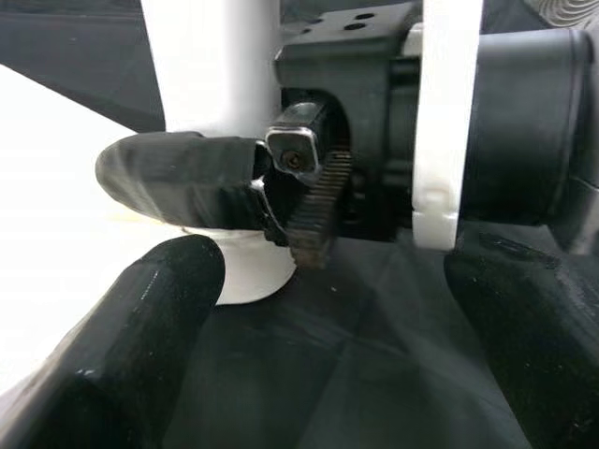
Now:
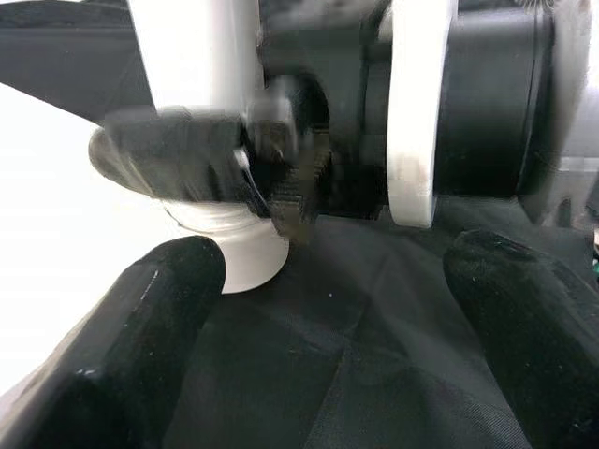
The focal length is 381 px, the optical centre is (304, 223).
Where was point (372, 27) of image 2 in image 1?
moved
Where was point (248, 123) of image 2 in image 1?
moved
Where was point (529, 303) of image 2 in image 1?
on the gripper
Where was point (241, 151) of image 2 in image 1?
moved
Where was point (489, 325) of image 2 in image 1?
on the gripper
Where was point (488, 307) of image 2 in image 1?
on the gripper
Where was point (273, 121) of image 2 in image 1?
moved
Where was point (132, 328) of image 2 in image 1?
on the gripper
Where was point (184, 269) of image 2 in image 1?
on the gripper
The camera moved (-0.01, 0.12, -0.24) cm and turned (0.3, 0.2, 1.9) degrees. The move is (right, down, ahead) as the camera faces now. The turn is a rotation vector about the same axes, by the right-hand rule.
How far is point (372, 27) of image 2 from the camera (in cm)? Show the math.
In image 1: it moved, so can't triangulate
Depth by eye ≈ 7.6 cm
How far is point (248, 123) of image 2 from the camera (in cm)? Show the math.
In image 1: it moved, so can't triangulate
Depth by eye ≈ 8.2 cm
